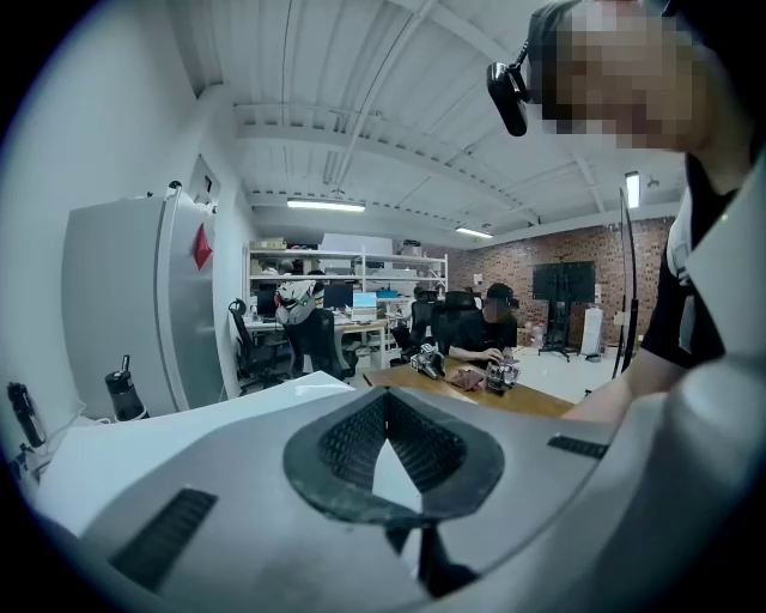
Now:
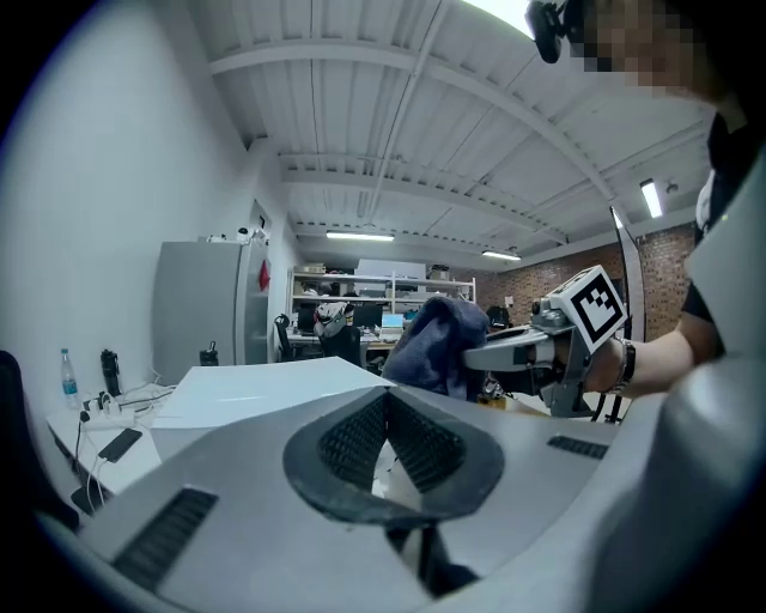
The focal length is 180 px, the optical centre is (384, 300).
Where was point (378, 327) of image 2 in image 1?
[349, 307]
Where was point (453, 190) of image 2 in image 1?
[433, 158]
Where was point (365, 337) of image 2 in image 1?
[337, 319]
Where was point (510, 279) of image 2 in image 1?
[479, 257]
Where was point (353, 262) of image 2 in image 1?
[317, 237]
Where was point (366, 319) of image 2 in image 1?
[336, 299]
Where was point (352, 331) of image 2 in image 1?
[323, 314]
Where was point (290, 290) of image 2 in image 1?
[246, 270]
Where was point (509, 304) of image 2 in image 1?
[478, 281]
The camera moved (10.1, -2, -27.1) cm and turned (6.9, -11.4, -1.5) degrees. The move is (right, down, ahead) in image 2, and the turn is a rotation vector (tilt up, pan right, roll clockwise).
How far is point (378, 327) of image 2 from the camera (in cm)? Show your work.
Match in image 1: (349, 307)
Lens distortion: small
With the camera's turn undone = (349, 307) rotated by (-6.9, 11.4, 1.5) degrees = (385, 328)
Parallax in x = 385 - 378 = 7 px, too small to triangulate
Depth by eye ≈ 306.5 cm
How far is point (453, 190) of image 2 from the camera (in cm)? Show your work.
Match in image 1: (433, 158)
Lens distortion: too large to triangulate
Depth by eye ≈ 231.2 cm
